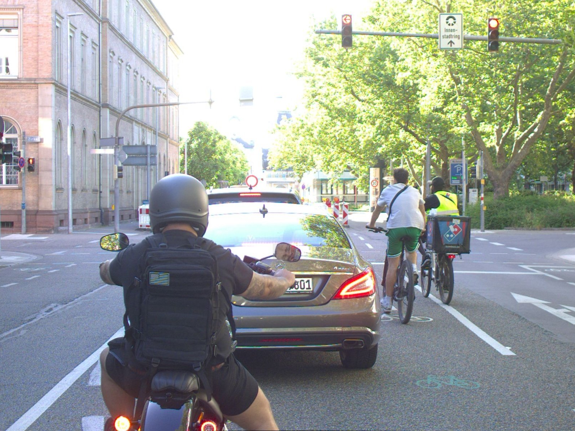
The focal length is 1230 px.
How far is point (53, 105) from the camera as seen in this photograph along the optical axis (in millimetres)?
48348

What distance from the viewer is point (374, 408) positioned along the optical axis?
8817 mm

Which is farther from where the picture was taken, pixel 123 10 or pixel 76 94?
pixel 123 10

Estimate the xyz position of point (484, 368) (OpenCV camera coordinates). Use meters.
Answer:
(1.74, 1.35, 10.88)

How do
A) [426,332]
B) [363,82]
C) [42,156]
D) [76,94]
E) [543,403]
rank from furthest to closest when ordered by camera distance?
[363,82]
[76,94]
[42,156]
[426,332]
[543,403]

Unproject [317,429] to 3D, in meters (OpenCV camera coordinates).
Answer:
(0.20, 1.40, 8.10)

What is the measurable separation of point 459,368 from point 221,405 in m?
6.04

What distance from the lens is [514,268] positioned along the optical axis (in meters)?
26.3

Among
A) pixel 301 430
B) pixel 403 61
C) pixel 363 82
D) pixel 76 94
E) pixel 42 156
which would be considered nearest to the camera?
pixel 301 430

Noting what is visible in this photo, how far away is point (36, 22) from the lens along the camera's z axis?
48.3 m

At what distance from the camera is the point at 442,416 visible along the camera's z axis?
336 inches

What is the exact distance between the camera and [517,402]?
30.1 feet

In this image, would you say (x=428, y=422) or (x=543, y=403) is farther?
(x=543, y=403)

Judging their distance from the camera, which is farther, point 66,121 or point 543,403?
point 66,121

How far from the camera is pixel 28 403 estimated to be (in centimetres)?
927

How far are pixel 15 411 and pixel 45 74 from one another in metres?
40.9

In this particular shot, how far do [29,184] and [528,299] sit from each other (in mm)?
33212

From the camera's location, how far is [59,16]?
48261 mm

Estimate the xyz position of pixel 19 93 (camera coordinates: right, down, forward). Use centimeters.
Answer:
(-1053, -477, 4838)

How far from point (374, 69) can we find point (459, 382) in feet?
202

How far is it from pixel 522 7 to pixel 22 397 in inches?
1665

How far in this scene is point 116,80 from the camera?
199ft

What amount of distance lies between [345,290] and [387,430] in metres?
1.77
